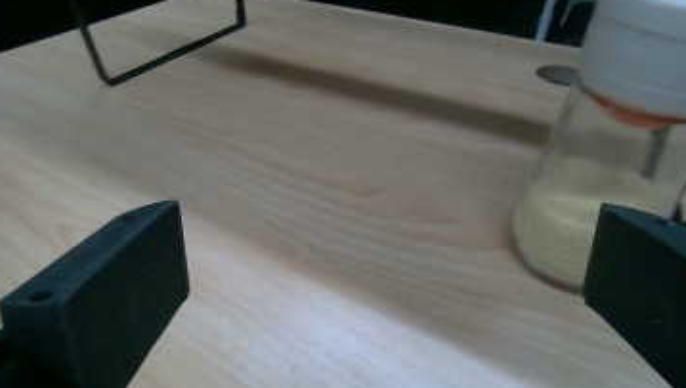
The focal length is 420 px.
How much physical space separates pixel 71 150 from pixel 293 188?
0.408ft

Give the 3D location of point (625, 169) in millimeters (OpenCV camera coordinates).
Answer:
(85, -7, 123)

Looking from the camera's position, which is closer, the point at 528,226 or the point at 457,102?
the point at 528,226

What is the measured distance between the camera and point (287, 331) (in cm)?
13.4

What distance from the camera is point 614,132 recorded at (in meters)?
0.119

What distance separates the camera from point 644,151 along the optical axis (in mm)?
118

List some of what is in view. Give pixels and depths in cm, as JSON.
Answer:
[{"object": "jar", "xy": [643, 117], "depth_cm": 11.2}]

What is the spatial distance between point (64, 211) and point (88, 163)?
0.037 meters

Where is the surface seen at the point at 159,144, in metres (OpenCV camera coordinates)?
(-0.099, -0.027, 0.223)

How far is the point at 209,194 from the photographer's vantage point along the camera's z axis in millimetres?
189

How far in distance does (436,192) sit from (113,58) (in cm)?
27.2

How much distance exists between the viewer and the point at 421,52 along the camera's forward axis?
0.335 metres

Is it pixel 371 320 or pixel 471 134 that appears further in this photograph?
pixel 471 134

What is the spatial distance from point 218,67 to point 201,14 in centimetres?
13.9

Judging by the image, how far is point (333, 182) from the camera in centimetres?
19.6

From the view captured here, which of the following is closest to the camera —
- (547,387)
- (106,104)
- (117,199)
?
(547,387)

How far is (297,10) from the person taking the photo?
1.395 ft

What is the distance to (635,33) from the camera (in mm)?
103
